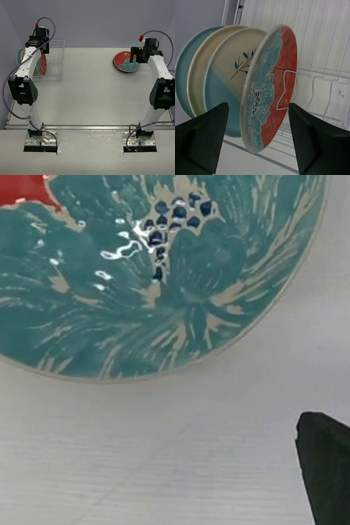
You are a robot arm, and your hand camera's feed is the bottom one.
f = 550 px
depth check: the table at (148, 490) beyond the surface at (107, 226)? Yes
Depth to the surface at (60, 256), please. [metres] 0.270 m
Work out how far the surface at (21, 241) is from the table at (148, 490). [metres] 0.157 m
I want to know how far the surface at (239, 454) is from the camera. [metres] 0.317 m
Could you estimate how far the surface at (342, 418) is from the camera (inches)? 12.5 in
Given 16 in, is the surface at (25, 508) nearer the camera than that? Yes
